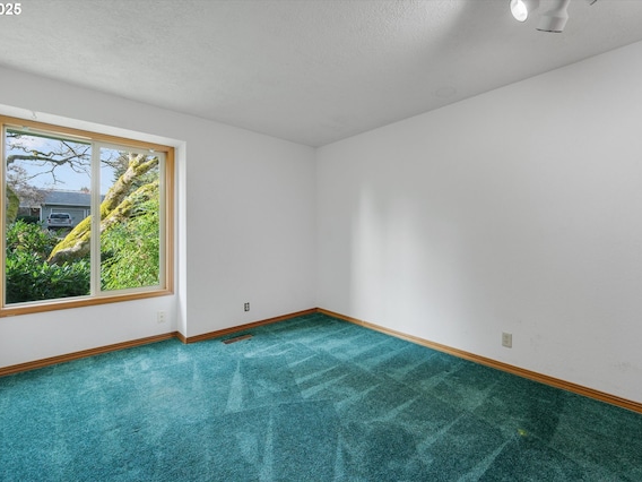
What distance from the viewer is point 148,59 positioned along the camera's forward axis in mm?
2391

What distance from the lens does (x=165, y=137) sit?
3.38m

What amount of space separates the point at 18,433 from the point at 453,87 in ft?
13.7

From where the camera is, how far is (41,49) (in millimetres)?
2292

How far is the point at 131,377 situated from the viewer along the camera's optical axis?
8.88 ft

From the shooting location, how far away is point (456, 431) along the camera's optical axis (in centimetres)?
190

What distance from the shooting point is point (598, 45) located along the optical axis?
2.11m

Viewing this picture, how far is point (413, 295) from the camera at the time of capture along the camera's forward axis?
348 cm

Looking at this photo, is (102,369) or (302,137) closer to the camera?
(102,369)

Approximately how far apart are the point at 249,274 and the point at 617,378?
3.70 meters

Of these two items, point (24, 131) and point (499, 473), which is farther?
point (24, 131)

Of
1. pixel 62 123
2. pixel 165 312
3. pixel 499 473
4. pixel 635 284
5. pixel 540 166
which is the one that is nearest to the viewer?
pixel 499 473

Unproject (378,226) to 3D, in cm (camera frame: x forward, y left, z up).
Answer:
(387, -74, 18)

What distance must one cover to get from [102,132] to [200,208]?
1.19 m

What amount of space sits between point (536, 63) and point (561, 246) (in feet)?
4.84

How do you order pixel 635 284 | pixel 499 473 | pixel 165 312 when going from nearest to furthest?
pixel 499 473 → pixel 635 284 → pixel 165 312

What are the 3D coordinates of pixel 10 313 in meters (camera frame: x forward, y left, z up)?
(2.80, 2.74, -0.65)

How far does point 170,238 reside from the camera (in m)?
3.72

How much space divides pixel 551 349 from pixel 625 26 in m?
2.37

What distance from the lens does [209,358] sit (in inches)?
122

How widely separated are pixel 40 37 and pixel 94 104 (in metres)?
0.81

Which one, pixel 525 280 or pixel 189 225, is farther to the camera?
pixel 189 225

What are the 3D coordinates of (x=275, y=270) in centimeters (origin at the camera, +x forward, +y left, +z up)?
(432, 63, -42)
